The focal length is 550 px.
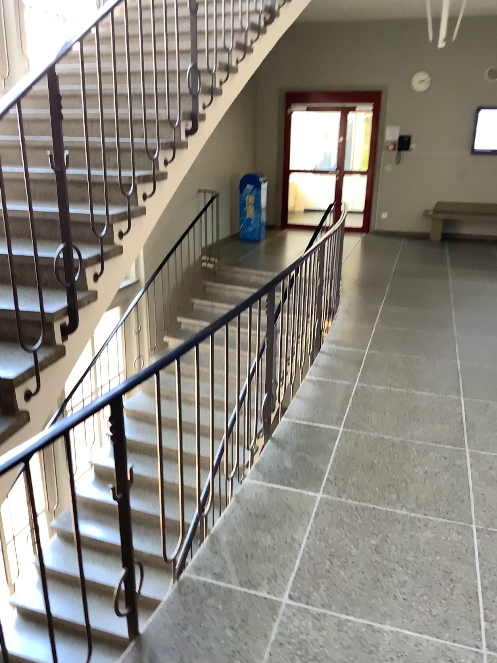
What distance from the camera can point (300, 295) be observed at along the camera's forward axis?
3.47 m

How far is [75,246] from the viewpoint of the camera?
2508mm

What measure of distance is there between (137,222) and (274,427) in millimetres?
1406

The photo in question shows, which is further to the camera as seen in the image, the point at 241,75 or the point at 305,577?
the point at 241,75

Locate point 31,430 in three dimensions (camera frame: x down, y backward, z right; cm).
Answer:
(41, -214, -84)

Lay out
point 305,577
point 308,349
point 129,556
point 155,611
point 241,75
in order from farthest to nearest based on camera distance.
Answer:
point 241,75
point 308,349
point 305,577
point 155,611
point 129,556

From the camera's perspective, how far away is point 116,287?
2760 millimetres

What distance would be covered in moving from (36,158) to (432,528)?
2.76 metres

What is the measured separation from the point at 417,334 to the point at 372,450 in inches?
84.0

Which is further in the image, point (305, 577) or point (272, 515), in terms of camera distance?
point (272, 515)

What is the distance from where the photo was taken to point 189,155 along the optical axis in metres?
3.44

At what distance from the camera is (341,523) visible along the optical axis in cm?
244

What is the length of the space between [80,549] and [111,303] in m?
1.24

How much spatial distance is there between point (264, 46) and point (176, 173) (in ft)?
6.08

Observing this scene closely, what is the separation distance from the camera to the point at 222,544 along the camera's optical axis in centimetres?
231

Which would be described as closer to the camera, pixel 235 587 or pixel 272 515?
pixel 235 587

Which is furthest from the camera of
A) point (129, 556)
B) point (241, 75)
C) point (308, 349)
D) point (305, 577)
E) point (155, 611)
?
point (241, 75)

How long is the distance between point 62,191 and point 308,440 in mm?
1875

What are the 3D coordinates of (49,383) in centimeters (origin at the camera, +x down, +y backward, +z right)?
(24, -225, -81)

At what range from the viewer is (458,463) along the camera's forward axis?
2.89 meters

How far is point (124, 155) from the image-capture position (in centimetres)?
308

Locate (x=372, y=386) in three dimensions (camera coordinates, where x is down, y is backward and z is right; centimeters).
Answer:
(43, -383, 87)

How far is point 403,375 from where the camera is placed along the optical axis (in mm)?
4000
